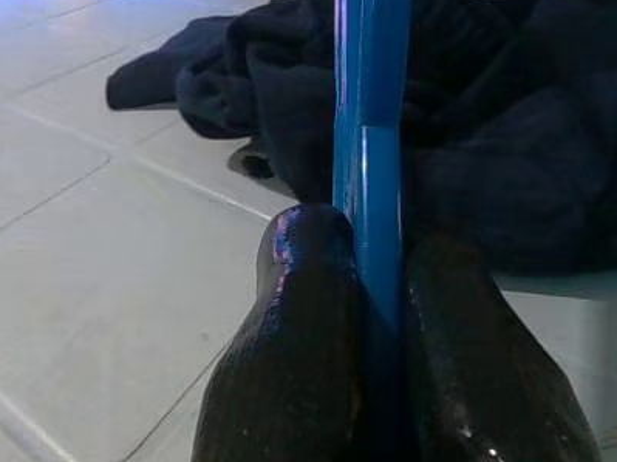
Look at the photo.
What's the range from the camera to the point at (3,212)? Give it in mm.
265 millimeters
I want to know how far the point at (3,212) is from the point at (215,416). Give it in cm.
24 centimeters
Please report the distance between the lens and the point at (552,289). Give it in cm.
22 centimeters
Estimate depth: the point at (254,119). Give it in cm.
25 centimeters
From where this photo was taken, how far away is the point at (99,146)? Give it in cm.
32 centimeters
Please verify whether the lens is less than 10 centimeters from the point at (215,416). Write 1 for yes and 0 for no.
1
